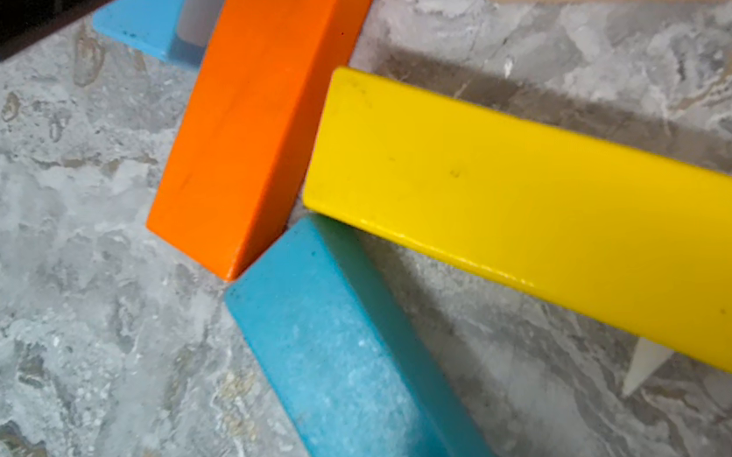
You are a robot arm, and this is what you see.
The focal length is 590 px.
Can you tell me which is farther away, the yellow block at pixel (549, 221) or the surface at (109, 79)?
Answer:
surface at (109, 79)
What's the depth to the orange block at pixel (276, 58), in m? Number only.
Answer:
0.135
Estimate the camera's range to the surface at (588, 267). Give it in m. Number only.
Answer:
0.102
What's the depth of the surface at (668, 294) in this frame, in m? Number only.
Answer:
0.095
